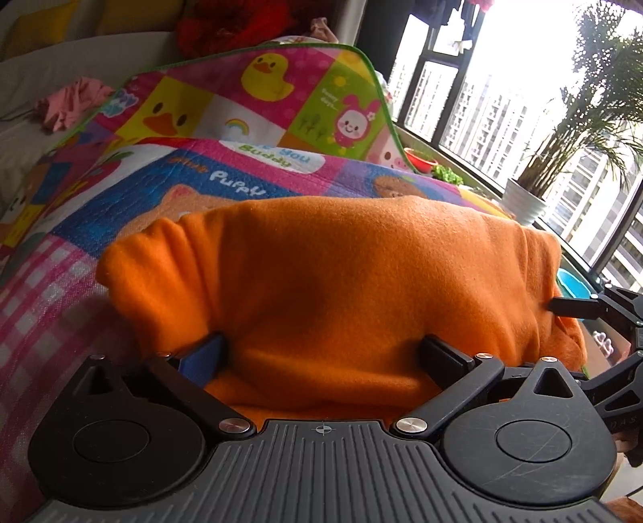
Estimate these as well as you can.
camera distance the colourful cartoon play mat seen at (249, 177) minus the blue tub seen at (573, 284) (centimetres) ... -98
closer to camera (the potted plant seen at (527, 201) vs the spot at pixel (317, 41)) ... spot at pixel (317, 41)
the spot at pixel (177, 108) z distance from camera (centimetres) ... 56
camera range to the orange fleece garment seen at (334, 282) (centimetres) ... 12
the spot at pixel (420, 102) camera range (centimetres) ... 278
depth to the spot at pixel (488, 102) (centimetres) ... 207
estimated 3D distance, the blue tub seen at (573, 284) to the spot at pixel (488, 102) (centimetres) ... 173
